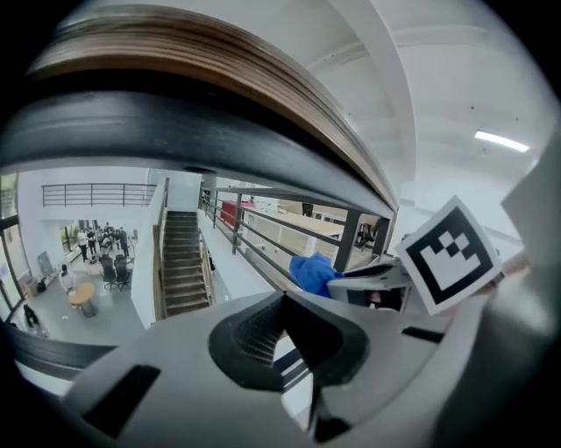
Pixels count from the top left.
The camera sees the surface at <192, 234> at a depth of 4.235 meters.
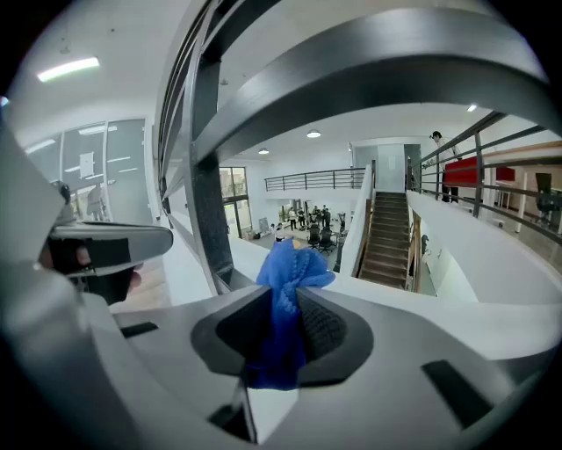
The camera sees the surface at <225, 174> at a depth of 6.973 meters.
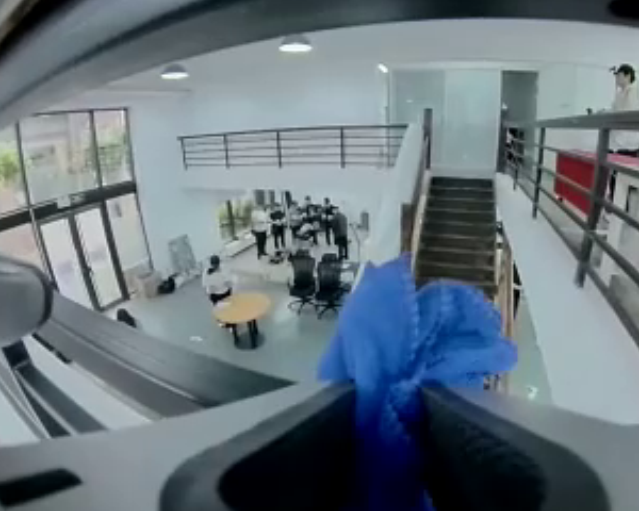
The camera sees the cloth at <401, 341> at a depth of 0.102 meters.
